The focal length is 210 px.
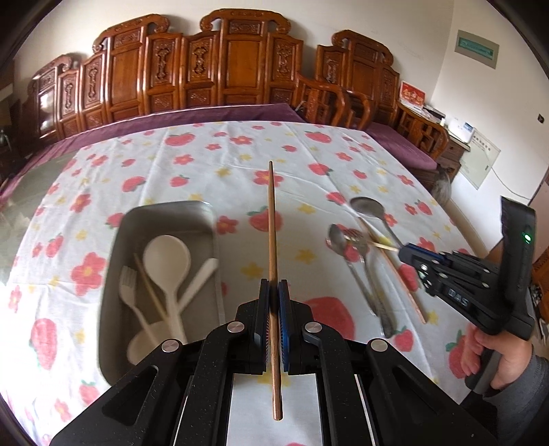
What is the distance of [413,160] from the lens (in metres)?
0.88

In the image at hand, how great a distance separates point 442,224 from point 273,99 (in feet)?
3.64

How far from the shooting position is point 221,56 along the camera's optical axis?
834mm

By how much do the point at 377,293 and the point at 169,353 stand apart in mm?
261

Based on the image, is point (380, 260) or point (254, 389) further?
point (380, 260)

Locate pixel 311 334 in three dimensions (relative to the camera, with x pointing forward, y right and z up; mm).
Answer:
(75, 15, -39)

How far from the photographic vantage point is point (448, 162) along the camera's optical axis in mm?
1142

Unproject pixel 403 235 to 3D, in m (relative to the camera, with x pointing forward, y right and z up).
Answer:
(0.332, 0.234, -0.004)

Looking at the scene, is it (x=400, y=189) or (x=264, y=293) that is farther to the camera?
(x=400, y=189)

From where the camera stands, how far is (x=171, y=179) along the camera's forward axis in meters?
0.35

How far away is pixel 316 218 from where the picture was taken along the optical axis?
1.071 feet

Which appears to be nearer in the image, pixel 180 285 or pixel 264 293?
pixel 264 293

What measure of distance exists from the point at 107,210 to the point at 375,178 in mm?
560

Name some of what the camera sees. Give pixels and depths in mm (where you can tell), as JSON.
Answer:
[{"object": "white fork", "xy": [127, 284], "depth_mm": 194}, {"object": "brown chopstick", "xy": [271, 240]}, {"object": "white spoon", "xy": [167, 256], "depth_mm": 217}, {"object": "tray", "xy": [113, 260], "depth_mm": 177}]

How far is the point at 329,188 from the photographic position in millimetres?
386

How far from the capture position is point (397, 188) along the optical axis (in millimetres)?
438

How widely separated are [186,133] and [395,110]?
1.50 metres

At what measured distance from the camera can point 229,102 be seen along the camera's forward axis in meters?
1.02
